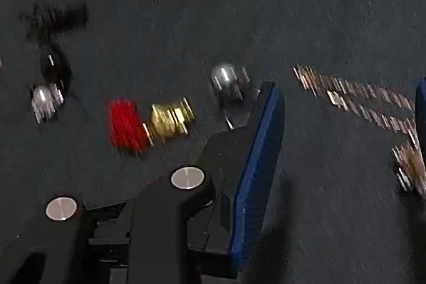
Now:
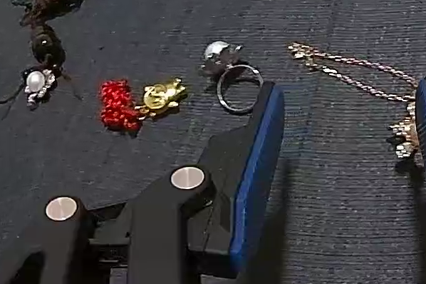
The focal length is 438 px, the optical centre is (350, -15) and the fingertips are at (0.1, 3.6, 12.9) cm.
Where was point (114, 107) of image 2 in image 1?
[123, 127]
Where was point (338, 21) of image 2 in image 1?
[343, 47]
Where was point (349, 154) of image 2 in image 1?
[351, 178]
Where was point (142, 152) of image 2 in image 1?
[150, 172]
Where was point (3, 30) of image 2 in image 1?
[9, 45]
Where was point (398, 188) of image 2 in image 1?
[399, 210]
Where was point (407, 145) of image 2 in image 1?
[408, 170]
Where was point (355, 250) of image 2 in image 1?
[357, 268]
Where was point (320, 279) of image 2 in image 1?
out of view
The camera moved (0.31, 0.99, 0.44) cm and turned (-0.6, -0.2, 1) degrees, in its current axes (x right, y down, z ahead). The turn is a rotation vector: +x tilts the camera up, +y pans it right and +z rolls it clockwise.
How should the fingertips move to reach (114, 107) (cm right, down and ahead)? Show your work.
In image 1: (123, 127)
Lens distortion: too large to triangulate
Depth ≈ 15.7 cm
Right of the camera ≈ -9.8 cm
Down from the camera ≈ 5.0 cm
Offset = (right, down, depth) − fingertips = (-9.8, 5.0, 15.7) − (0.1, 3.6, 12.9) = (-9.9, 1.4, 2.8) cm
Between the fingers? no
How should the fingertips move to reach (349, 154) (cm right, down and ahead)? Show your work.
In image 1: (351, 178)
Lens distortion: too large to triangulate
Depth ≈ 14.2 cm
Right of the camera ≈ 0.0 cm
Down from the camera ≈ 5.8 cm
Offset = (right, down, depth) − fingertips = (0.0, 5.8, 14.2) − (0.1, 3.6, 12.9) = (-0.1, 2.2, 1.3) cm
Between the fingers? no
